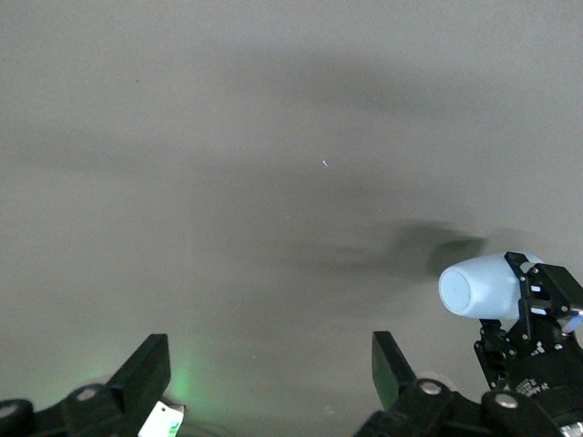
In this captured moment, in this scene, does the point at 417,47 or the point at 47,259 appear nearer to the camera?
the point at 417,47

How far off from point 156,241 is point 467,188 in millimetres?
367

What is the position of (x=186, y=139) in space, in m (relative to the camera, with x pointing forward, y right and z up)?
(0.347, -0.107, 0.082)

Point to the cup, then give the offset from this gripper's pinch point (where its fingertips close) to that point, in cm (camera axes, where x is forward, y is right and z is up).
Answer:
[482,287], offset (20.6, 20.9, -0.6)

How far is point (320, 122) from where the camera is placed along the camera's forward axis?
1.136 ft

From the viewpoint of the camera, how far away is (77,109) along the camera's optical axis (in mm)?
324

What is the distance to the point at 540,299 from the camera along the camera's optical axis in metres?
0.334

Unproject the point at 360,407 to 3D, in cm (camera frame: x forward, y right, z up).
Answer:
(67.4, 12.7, -35.6)

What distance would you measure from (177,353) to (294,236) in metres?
0.285

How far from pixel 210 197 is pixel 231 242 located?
66 millimetres

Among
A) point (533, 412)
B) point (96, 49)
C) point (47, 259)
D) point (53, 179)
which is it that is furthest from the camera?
point (47, 259)

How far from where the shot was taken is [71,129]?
0.334 meters

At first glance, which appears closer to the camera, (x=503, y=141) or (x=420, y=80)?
(x=420, y=80)

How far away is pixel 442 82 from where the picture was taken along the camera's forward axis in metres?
0.331

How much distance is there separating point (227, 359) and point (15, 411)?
0.488 meters

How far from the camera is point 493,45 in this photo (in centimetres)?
31.5

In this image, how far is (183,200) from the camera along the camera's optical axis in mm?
387

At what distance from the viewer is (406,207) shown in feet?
1.348
